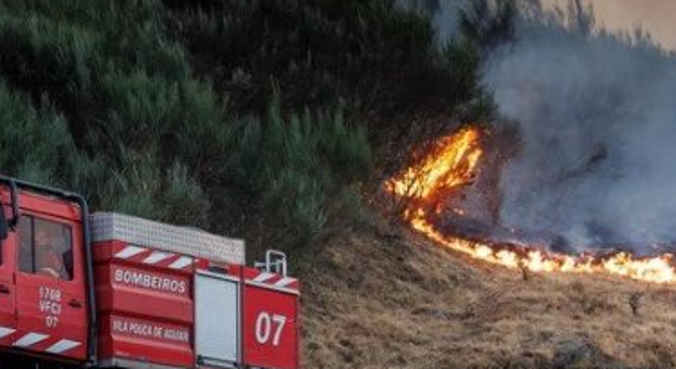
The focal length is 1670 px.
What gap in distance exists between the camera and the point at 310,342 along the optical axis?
27.5m

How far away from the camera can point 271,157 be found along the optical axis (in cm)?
3127

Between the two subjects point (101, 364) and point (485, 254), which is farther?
point (485, 254)

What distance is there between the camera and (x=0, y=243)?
1636cm

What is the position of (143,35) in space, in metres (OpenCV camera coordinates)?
(-3.93, -3.02, 33.71)

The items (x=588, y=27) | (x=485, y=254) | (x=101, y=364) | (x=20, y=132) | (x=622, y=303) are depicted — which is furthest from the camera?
(x=588, y=27)

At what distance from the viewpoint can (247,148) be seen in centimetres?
3114

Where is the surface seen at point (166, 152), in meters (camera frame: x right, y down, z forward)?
(-3.14, -0.60, 30.66)

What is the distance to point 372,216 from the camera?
113ft

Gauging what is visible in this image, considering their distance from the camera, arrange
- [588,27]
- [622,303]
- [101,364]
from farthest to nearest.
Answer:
[588,27], [622,303], [101,364]

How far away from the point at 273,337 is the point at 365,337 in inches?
364

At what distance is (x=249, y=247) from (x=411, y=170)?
347 inches

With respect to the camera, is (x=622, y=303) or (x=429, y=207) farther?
(x=429, y=207)

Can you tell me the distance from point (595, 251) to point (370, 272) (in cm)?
815

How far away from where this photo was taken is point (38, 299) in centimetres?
1647

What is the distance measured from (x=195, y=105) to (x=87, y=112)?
6.55 feet

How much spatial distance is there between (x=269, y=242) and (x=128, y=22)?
7.23 m

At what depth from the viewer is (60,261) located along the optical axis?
17.0 m

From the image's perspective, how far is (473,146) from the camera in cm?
3907

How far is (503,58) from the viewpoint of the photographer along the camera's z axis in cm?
4855

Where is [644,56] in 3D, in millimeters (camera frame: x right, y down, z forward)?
(10076, -4205, 54609)

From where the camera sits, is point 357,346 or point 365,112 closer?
point 357,346

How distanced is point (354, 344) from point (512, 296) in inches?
203
